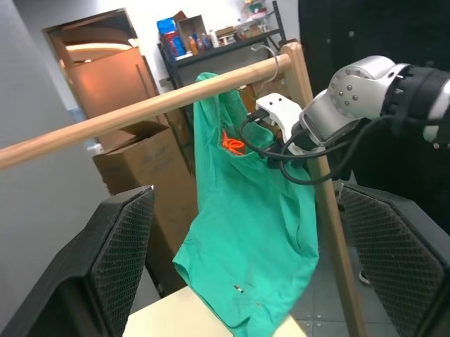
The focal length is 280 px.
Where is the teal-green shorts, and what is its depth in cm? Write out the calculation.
Pixel: (247, 260)
Opposite edges: (198, 208), (317, 224)
Size in the image = sqrt((317 - 198)^2 + (224 - 208)^2) = 120 px
Physical size: about 20.1 cm
Distance = focal length * physical size / size in the image = 280 * 20.1 / 120 = 46.9 cm
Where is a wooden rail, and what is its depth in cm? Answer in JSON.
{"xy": [140, 112], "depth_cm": 38.8}
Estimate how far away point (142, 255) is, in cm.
8.7
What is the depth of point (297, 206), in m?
0.444
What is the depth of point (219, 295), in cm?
41.7
